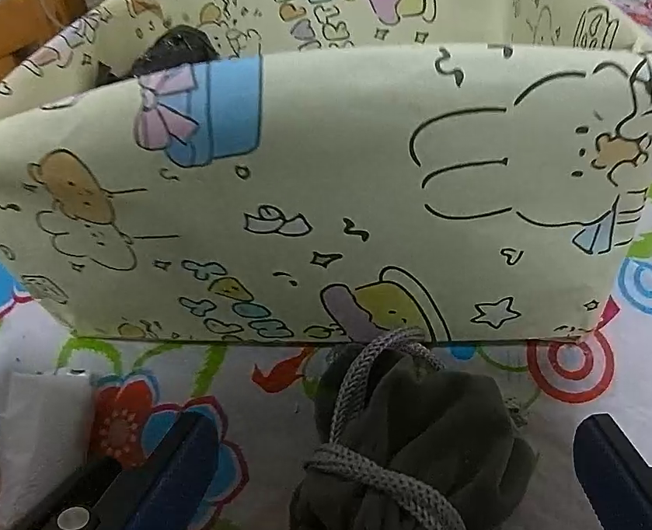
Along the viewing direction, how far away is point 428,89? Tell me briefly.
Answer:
7.9 cm from the camera.
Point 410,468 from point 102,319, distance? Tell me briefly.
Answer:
11.8 cm
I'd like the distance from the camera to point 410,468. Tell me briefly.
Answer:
Close to 9.3 cm.
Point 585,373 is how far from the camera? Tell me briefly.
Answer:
Somewhere near 13.2 cm.
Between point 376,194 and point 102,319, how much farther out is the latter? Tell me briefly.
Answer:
Close to 5.8 cm.
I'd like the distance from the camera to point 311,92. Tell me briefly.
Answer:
About 8.2 cm.
